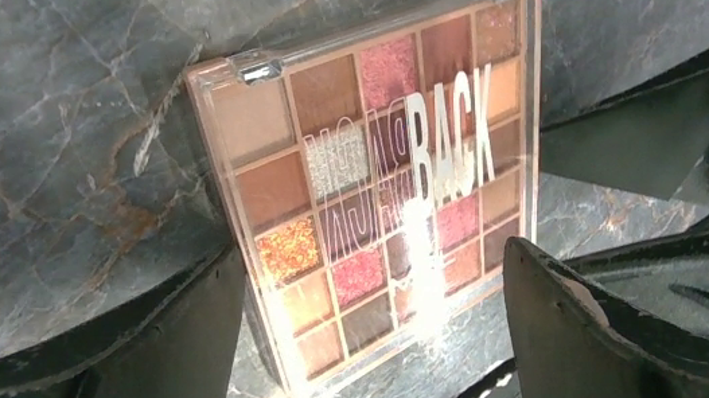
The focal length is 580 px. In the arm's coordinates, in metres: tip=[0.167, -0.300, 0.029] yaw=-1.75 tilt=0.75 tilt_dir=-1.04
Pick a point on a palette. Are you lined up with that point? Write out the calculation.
Palette: at (367, 125)
Going straight down, the gripper lands at: (337, 228)
Error right in the picture ≈ 0.010 m
Error up in the picture ≈ 0.028 m
Picture right, in the arm's axes = (cos(yaw), sin(yaw)) = (cos(-1.75), sin(-1.75)) = (-0.178, -0.984)
Picture up, in the arm's axes = (-sin(yaw), cos(yaw)) = (0.984, -0.178)
Move = error right × picture right + error up × picture up = 0.010 × (-0.178, -0.984) + 0.028 × (0.984, -0.178) = (0.026, -0.015) m
Target = tip + move = (0.167, -0.300) + (0.026, -0.015) = (0.193, -0.315) m
Distance to move = √(0.026² + (-0.015)²) = 0.030 m
Lined up (within 0.02 m)? 0.030 ≥ 0.02, so no
